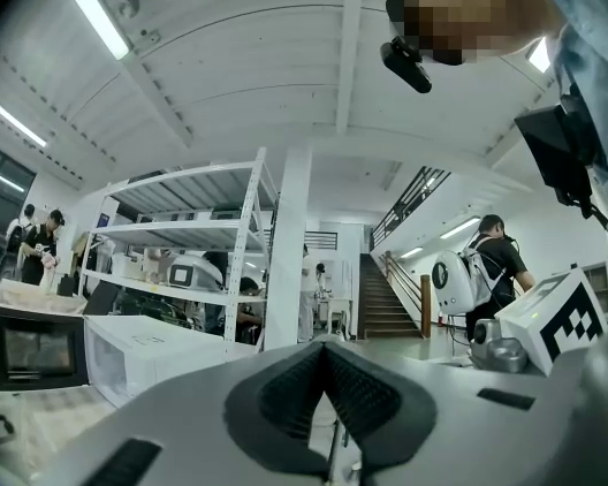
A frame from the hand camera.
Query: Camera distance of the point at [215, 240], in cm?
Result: approx. 134.4 centimetres
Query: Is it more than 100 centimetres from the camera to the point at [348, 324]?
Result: yes
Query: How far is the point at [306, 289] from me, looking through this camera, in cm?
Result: approx. 273.6 centimetres
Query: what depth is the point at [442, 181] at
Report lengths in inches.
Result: approx. 92.0 inches
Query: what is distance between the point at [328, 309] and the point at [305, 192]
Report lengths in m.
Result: approx. 2.348 metres
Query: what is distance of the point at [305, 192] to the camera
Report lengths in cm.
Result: approx. 151.4 centimetres
